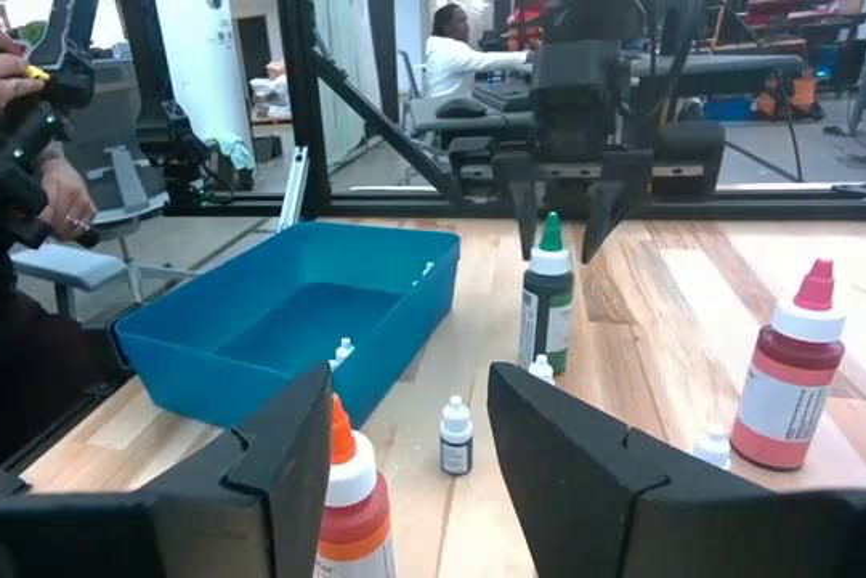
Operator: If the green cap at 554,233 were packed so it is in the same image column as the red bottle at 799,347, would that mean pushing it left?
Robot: No.
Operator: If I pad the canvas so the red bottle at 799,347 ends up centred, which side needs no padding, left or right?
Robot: Left.
